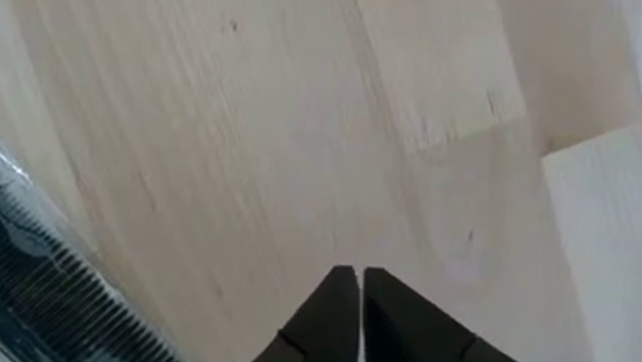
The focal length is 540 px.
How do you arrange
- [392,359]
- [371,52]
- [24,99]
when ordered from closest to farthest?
[392,359] < [24,99] < [371,52]

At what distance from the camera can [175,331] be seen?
15.3 centimetres

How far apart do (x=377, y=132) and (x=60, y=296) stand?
103mm

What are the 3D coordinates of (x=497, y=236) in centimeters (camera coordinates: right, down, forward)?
(5.8, 1.8, 17.9)

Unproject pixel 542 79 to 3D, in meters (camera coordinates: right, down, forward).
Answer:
(0.074, -0.034, 0.184)

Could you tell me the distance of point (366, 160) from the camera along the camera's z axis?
0.550ft

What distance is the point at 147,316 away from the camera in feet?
0.49

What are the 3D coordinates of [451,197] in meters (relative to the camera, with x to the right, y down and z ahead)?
(0.042, 0.005, 0.175)

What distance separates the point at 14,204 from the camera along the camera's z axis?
143 millimetres

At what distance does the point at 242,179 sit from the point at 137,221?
32 millimetres

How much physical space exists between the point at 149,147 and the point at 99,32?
3.4 cm

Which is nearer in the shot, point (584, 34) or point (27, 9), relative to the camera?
point (27, 9)

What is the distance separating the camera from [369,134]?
168 millimetres

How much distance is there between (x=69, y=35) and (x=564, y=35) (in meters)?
0.16

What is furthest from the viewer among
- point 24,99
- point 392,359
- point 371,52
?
point 371,52

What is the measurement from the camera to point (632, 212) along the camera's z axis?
192 mm

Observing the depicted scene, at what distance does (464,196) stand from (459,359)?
0.11 m

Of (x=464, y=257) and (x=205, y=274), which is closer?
(x=205, y=274)

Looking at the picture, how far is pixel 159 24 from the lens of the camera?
153 millimetres

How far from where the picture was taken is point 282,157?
161 millimetres

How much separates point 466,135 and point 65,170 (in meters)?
0.12

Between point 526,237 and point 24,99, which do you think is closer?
point 24,99

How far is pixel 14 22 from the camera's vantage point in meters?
0.14
